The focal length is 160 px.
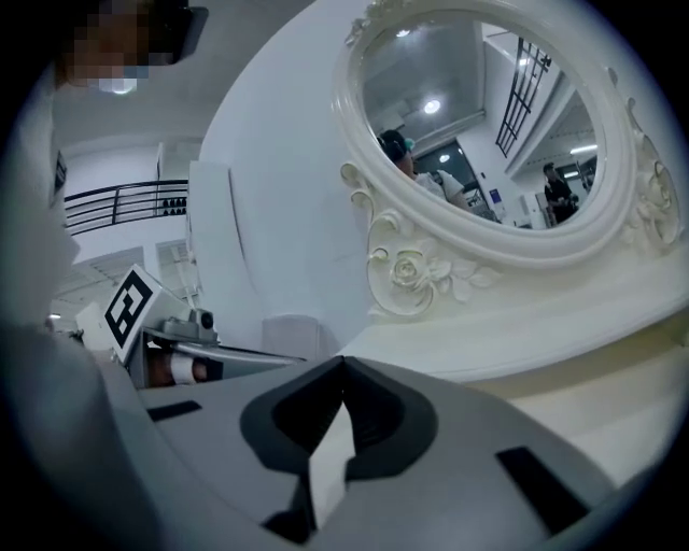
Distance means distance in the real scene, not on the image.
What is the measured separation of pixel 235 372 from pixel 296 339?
1.568 ft

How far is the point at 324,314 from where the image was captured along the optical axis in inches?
18.85

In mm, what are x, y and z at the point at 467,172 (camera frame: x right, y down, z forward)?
(196, -167, 201)

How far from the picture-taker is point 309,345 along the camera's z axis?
0.477 m

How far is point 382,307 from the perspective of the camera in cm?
30.0

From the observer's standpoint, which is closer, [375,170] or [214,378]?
[214,378]

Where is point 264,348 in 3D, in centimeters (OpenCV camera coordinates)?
(-40.3, 35.6, 70.6)

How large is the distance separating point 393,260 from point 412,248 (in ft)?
0.143

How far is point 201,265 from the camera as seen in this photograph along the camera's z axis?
2.072ft

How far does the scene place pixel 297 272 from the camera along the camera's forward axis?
1.713 ft

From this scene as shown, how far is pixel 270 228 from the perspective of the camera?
22.82 inches

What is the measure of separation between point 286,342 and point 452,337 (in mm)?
557

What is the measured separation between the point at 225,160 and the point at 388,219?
1.332m

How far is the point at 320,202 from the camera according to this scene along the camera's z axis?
1.341 ft

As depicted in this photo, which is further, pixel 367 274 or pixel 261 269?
pixel 261 269

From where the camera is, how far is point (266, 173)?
54.7cm

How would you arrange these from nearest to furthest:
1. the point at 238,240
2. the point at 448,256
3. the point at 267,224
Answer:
the point at 448,256 → the point at 267,224 → the point at 238,240
